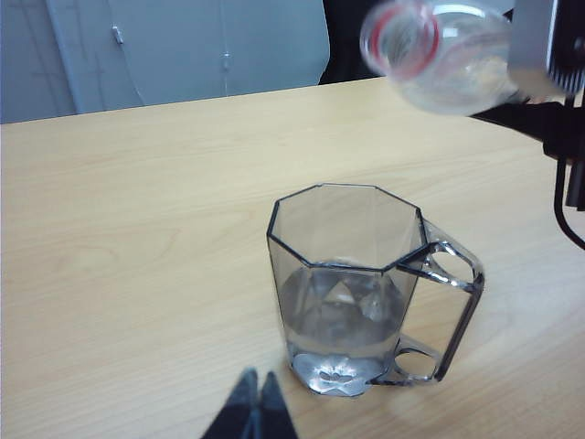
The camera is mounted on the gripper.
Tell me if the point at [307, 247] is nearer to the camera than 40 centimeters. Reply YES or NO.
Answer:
YES.
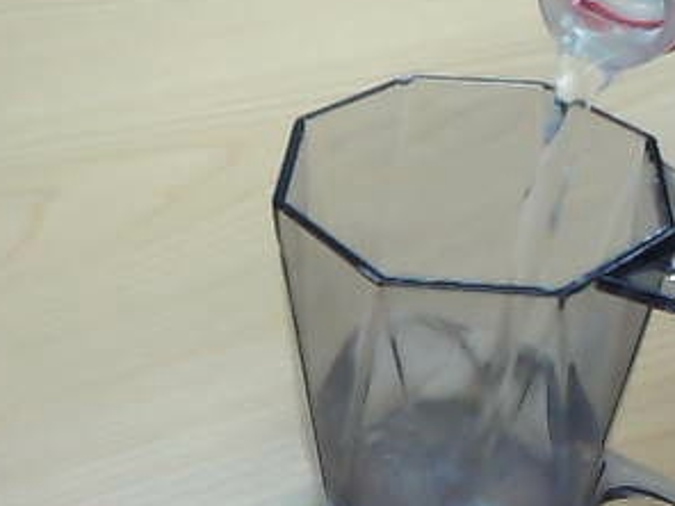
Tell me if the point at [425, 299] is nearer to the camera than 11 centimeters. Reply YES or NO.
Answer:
NO.
